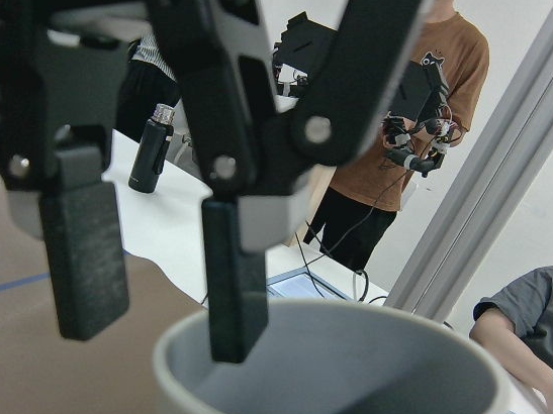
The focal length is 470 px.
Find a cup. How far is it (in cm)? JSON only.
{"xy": [347, 383], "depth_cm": 15.4}
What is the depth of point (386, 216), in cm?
161.0
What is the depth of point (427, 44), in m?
1.50
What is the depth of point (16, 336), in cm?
48.8
